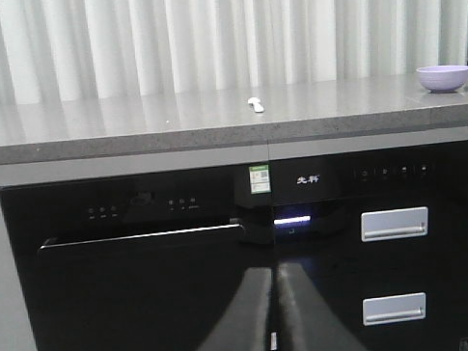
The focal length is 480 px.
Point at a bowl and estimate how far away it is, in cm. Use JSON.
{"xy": [441, 79], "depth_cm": 118.0}
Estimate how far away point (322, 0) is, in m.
1.59
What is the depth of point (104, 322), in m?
1.14
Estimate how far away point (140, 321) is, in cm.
115.1
